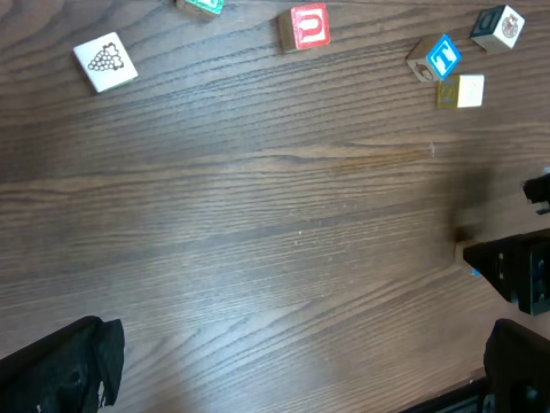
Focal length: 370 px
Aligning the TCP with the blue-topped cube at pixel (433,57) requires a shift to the right.
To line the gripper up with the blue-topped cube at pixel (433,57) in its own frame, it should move 0.13 meters to the right and 0.05 meters up.
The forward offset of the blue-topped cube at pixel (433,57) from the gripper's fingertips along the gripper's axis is 0.29 meters.
